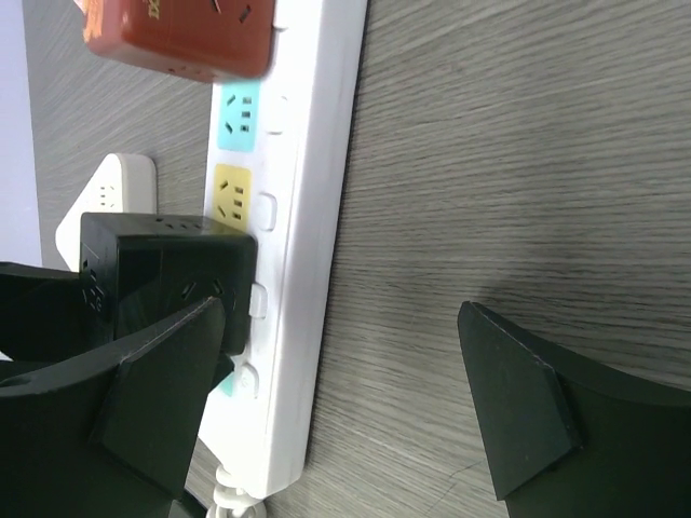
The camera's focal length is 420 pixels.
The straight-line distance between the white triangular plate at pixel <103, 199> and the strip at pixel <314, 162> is 242 mm.
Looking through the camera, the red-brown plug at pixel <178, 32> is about 159 mm away.
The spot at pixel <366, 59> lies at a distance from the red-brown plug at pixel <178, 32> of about 76 mm.
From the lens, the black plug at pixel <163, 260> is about 167 mm away.
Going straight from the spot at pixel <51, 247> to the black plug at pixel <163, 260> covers 597 mm.
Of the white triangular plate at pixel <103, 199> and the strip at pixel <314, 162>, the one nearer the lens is the strip.
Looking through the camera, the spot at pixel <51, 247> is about 633 mm away.
